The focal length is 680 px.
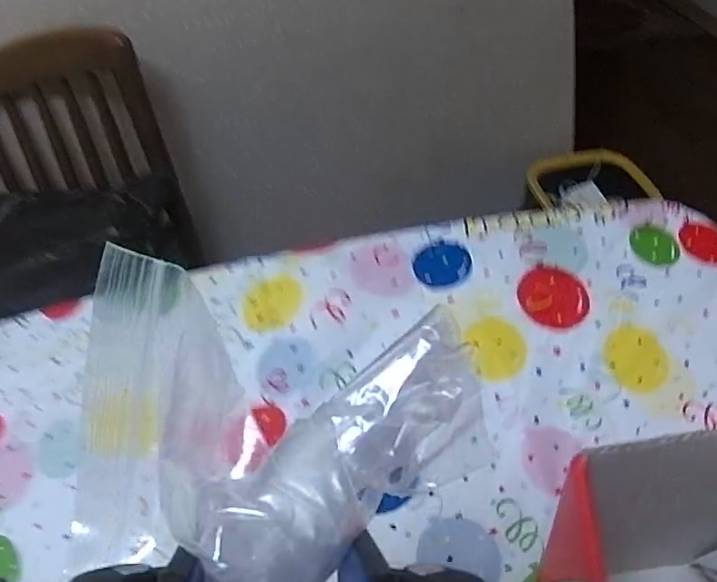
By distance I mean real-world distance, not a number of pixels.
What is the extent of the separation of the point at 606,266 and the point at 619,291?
22 mm

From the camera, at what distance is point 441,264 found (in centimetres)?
42.6

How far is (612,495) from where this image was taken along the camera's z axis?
0.221 meters

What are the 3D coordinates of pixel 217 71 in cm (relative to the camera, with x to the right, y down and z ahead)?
(-21.5, -35.4, 102.5)

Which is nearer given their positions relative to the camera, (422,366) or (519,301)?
(422,366)

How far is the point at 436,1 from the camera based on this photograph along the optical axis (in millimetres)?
1026

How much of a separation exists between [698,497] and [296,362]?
0.761 feet

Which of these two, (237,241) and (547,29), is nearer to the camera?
(547,29)

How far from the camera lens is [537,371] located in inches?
14.10

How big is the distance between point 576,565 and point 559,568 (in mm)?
29

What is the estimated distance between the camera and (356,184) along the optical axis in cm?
122.8

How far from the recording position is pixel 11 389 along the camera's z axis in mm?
403

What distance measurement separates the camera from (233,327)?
41.3 cm

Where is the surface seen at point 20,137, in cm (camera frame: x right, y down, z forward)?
(-53.2, -26.3, 97.7)

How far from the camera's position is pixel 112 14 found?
0.914 meters

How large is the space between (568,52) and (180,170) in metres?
0.720

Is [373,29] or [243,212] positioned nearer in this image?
[373,29]

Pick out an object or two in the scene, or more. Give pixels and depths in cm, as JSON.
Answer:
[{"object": "red box", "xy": [579, 525], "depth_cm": 19.3}, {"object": "balloon-print tablecloth", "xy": [568, 343], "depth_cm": 36.8}]
